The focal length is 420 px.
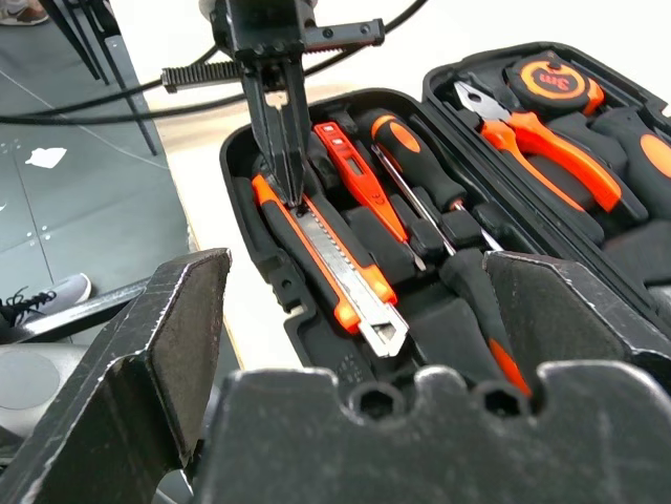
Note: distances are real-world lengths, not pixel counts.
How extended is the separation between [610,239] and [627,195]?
3.3 cm

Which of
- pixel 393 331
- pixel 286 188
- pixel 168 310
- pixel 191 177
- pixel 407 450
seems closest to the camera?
pixel 407 450

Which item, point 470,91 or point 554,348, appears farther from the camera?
point 470,91

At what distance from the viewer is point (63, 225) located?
1.14 m

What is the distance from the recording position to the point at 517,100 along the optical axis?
28.7 cm

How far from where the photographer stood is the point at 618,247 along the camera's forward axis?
8.43 inches

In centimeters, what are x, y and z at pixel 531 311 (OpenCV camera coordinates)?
(3.9, 1.2, 8.3)

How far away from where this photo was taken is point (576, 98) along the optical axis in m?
0.28

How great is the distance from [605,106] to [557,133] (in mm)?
58

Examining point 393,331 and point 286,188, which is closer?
point 393,331

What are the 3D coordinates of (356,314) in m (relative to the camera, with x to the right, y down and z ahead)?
(0.011, 0.028, 0.188)

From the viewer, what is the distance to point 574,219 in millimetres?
222

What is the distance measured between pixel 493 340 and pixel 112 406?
0.546 feet

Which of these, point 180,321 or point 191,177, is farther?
point 191,177

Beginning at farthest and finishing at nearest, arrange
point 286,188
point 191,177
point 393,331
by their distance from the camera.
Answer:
1. point 191,177
2. point 286,188
3. point 393,331

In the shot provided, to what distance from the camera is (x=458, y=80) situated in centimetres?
30.4

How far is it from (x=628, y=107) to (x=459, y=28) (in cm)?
16.4

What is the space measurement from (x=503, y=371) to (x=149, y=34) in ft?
1.34

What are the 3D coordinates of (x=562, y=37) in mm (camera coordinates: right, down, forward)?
(196, -183, 354)

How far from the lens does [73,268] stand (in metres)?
1.05

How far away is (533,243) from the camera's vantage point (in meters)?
0.22

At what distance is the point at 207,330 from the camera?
3.25 inches

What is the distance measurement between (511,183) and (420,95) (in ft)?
0.39
